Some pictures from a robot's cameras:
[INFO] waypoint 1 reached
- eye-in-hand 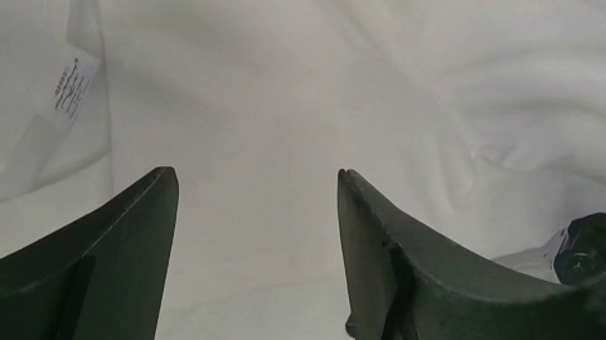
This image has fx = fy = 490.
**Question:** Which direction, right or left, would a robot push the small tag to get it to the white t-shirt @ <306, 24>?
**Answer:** right

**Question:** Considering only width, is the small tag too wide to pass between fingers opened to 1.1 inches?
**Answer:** no

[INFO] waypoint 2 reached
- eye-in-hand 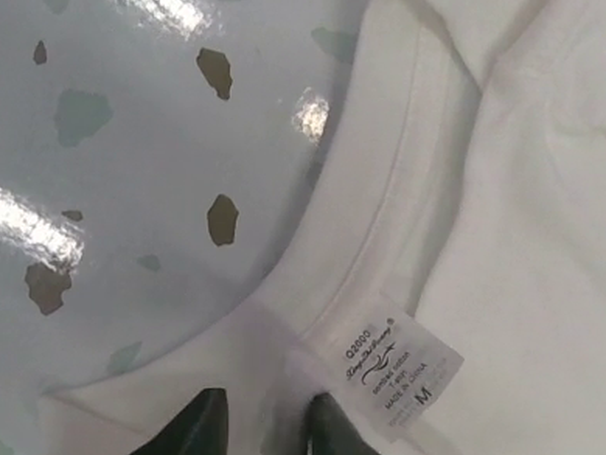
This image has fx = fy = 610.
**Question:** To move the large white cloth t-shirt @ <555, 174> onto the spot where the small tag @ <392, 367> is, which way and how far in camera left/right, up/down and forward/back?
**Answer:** 1.8 inches left, then 2.2 inches down, then 0.1 inches forward

